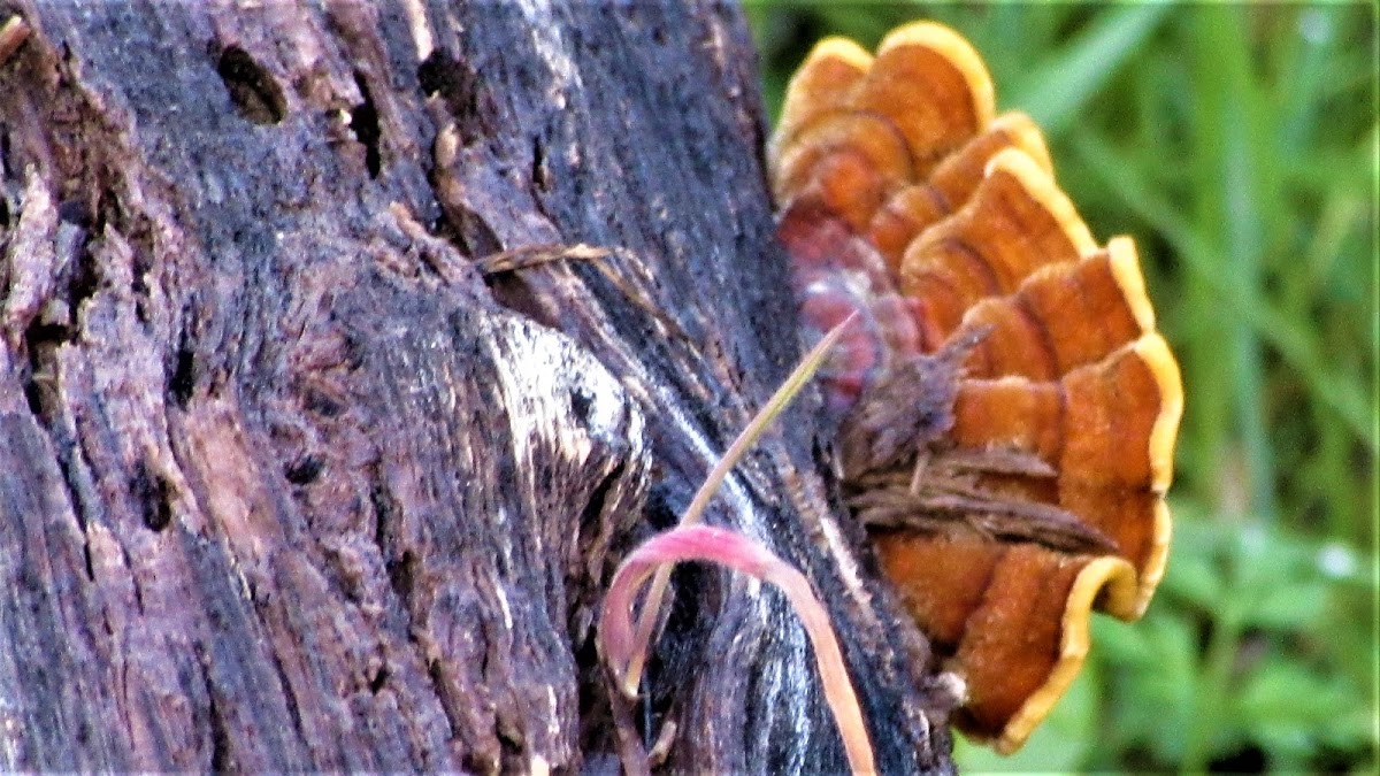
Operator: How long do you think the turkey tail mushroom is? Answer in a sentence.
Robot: I make the turkey tail mushroom about 5.4 cm.
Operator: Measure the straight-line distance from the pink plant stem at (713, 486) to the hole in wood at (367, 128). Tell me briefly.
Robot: About 4.5 cm apart.
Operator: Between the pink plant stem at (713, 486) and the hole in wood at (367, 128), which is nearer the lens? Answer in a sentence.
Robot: The pink plant stem is closer.
